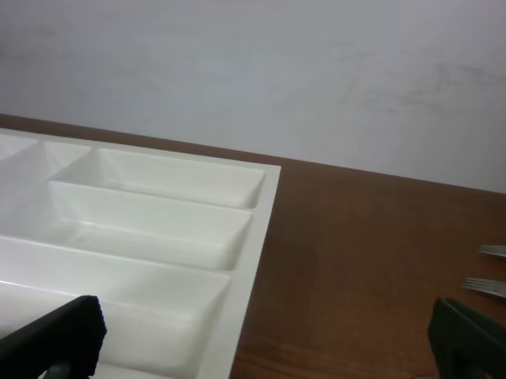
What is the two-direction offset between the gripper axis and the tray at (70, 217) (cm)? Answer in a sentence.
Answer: To line the gripper up with the tray at (70, 217) in its own frame, it should move 23.0 cm left and 12.7 cm down.
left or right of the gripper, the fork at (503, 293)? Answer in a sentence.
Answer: The fork at (503, 293) lies to the gripper's right.
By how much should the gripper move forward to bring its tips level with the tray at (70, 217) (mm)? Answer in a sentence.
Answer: The fingertips would come level with the tray at (70, 217) after a forward move of 278 mm.
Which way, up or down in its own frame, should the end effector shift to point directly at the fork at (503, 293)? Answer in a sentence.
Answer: To aim directly at the fork at (503, 293), the end effector must shift, in its own frame, down.
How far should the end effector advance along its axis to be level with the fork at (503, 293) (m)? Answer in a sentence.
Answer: The forward offset of the fork at (503, 293) from the gripper's fingertips along the tool axis is 0.202 m.
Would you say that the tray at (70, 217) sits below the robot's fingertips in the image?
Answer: No.
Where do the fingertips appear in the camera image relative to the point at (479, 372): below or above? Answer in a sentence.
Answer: The fingertips appear above the point at (479, 372) in the camera image.
